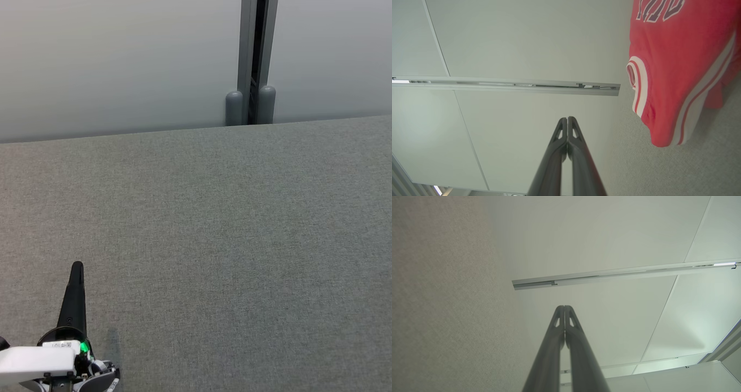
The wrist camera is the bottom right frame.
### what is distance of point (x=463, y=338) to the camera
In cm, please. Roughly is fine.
Roughly 18 cm

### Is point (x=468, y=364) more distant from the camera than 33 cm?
No

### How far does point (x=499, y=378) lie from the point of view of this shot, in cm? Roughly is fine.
Roughly 25 cm

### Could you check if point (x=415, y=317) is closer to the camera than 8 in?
Yes

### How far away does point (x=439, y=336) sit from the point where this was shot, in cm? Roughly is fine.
Roughly 14 cm

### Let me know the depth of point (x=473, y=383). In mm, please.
Roughly 186 mm

